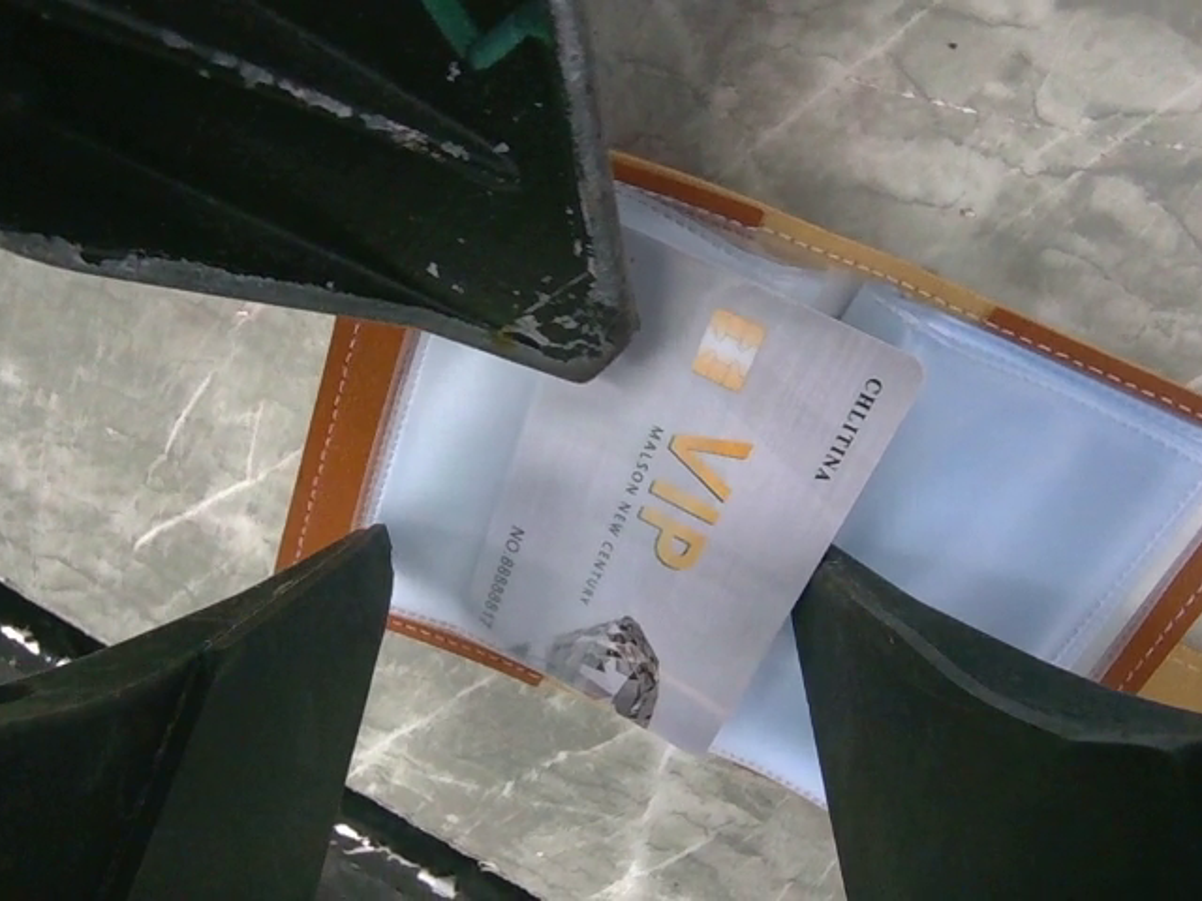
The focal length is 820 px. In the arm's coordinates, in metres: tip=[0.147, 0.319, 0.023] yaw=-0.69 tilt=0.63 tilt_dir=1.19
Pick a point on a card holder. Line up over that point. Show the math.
Card holder: at (1073, 498)
Spot straight below the gripper: (584, 548)
Error right in the picture ≈ 0.083 m
Error up in the picture ≈ 0.013 m
Picture right, in the arm's axes = (cos(yaw), sin(yaw)) = (cos(-0.69), sin(-0.69)) = (0.771, -0.637)
Picture up, in the arm's axes = (-sin(yaw), cos(yaw)) = (0.637, 0.771)
Move = error right × picture right + error up × picture up = 0.083 × (0.771, -0.637) + 0.013 × (0.637, 0.771) = (0.072, -0.043) m
Goal = tip + move = (0.147, 0.319) + (0.072, -0.043) = (0.219, 0.276) m
Distance to move = √(0.072² + (-0.043)²) = 0.084 m
Already lined up (within 0.02 m)? 0.084 ≥ 0.02, so no
